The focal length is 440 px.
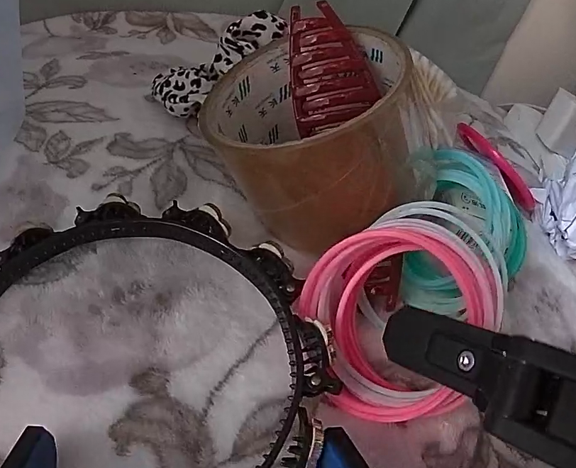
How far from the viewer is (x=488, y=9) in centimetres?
34.6

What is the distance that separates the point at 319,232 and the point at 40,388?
0.111 m

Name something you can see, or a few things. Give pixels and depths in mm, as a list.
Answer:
- black toothed headband (295,344): 128 mm
- red hair clip (325,74): 168 mm

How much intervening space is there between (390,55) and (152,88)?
0.502 feet

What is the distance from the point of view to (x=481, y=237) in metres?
0.137

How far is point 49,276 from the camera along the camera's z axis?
13.8 centimetres

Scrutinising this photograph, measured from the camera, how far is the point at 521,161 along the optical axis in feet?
1.105

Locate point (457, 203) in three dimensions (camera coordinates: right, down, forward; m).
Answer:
(0.073, -0.015, 0.177)

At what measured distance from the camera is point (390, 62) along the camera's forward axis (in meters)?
0.158

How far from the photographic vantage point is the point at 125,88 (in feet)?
0.799

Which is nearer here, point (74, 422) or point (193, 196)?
point (74, 422)

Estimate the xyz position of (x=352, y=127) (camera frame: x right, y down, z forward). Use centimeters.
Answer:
(2.0, -3.2, 12.9)

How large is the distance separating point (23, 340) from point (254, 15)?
17.8 centimetres

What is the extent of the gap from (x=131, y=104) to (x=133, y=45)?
0.097m

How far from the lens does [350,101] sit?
17.0 centimetres

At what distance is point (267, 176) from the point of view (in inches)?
5.73

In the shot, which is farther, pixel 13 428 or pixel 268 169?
pixel 268 169

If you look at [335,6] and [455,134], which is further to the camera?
[335,6]
